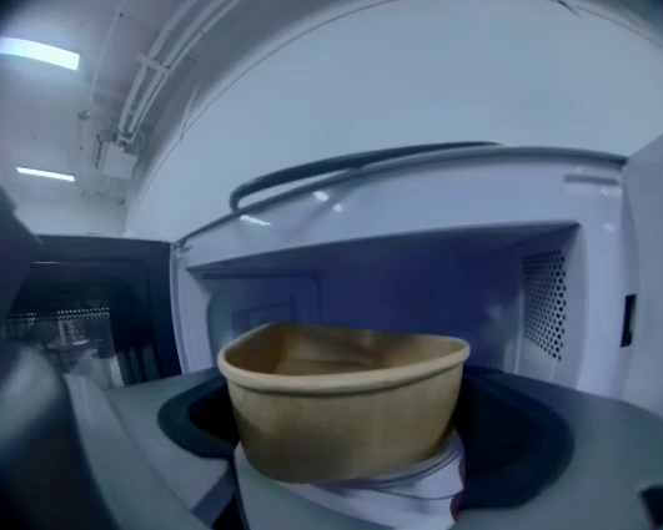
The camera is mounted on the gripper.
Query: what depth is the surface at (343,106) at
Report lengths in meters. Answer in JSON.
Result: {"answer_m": 0.484}
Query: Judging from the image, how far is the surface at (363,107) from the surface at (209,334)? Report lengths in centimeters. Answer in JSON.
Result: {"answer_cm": 63.2}
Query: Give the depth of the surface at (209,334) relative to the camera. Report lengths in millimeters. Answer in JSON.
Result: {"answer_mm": 198}
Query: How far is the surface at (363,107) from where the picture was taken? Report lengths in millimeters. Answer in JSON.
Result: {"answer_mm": 451}
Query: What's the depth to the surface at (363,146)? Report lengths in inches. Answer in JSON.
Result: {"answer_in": 17.5}
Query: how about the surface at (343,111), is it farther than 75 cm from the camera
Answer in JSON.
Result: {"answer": false}
